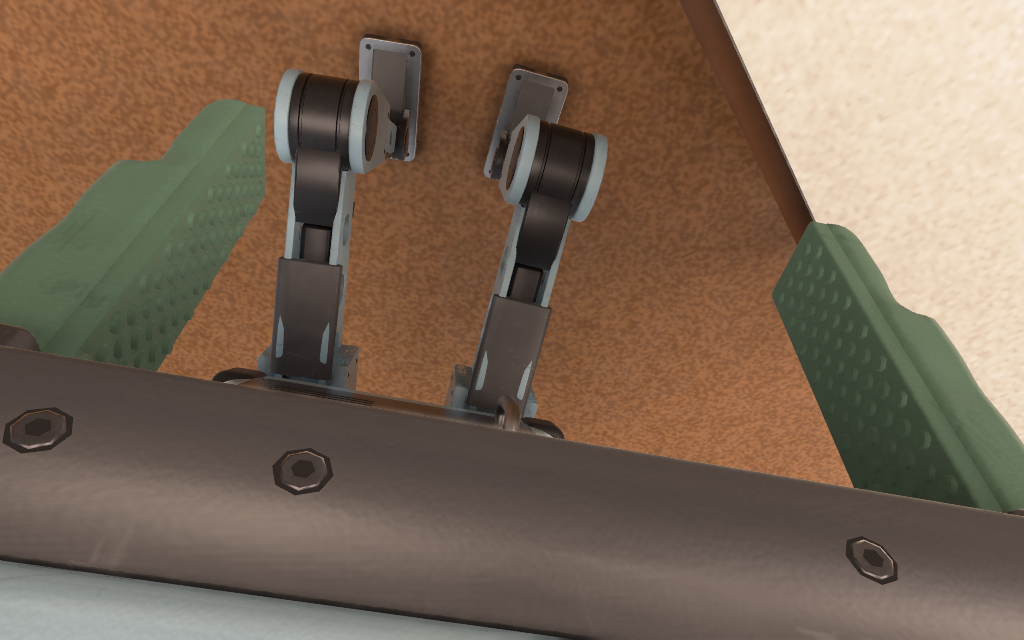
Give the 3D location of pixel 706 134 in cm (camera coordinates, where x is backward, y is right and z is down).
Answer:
(-117.8, 31.6, -30.1)

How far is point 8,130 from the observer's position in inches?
48.27

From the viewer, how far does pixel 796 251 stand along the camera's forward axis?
0.505ft

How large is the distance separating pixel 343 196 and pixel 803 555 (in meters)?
0.716

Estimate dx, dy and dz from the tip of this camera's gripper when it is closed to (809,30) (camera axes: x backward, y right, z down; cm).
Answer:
(-17.8, 12.9, -10.8)

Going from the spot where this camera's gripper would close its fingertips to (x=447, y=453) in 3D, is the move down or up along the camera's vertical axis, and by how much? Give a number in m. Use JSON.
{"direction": "down", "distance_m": 0.035}

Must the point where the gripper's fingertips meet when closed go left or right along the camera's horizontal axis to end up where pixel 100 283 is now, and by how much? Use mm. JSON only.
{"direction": "left", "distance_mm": 57}

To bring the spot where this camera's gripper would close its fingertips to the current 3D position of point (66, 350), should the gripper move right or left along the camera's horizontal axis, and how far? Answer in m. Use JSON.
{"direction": "left", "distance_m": 0.055}

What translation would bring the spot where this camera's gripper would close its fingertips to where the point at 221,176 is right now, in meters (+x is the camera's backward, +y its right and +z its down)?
(0.030, -0.054, 0.000)

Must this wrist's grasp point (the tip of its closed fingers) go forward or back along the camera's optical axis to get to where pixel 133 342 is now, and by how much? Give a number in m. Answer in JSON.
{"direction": "back", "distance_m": 0.054}

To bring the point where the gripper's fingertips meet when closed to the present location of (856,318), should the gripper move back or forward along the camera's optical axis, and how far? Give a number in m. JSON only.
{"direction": "back", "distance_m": 0.023}

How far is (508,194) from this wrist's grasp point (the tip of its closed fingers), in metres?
0.607

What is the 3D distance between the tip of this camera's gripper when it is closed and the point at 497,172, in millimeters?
998

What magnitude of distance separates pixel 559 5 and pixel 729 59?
73.1 centimetres

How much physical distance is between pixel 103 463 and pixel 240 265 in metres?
1.430

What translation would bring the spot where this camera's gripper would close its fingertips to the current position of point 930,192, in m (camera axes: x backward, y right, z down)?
(-0.229, 0.214, -0.043)

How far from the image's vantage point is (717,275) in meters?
1.363

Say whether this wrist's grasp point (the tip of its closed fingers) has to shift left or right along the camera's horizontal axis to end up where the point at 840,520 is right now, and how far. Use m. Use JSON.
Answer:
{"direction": "right", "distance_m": 0.025}

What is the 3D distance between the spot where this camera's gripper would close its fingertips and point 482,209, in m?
1.153

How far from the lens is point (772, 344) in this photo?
57.91 inches
